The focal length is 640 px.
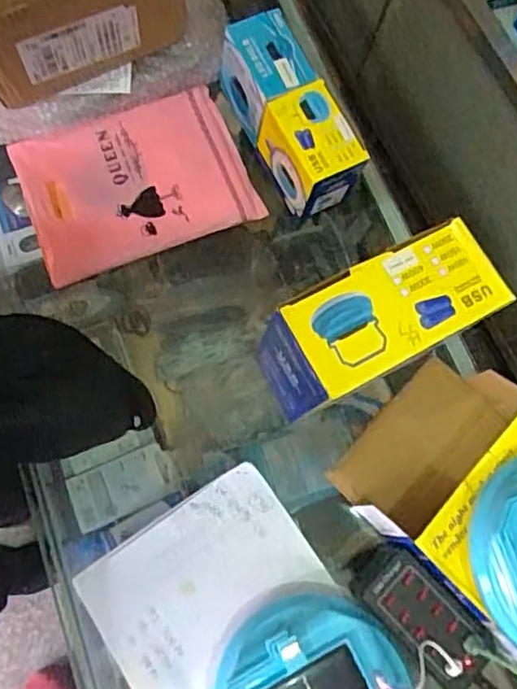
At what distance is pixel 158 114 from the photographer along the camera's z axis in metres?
0.757

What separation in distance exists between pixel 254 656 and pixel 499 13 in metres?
1.126

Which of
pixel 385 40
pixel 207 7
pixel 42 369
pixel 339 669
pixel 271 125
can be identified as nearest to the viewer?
pixel 42 369

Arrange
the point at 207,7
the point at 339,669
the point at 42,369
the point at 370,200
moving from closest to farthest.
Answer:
the point at 42,369 → the point at 339,669 → the point at 207,7 → the point at 370,200

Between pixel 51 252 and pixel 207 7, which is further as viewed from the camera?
pixel 207 7

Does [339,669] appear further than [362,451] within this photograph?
No

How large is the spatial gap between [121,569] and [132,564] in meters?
0.011

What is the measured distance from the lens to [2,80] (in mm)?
641

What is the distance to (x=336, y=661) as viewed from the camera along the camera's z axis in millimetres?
588

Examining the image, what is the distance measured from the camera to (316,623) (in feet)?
1.962

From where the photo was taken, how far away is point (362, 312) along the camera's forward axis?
1.747ft

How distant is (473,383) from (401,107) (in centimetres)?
103.0

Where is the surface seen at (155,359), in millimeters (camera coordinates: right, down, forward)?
(-147, 19, 910)

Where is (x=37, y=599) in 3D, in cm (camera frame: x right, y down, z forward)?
(-46.3, 52.7, 138.2)

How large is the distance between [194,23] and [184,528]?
1.887 feet

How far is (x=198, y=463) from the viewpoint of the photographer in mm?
858

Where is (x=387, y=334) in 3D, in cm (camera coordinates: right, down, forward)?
(10.4, -0.9, 52.6)

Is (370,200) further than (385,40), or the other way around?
(385,40)

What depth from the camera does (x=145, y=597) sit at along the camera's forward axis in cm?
65.2

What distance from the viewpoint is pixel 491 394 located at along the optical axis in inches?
27.54

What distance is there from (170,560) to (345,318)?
0.312 metres

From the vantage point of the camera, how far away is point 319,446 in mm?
876

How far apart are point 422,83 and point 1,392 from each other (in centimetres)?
127.9
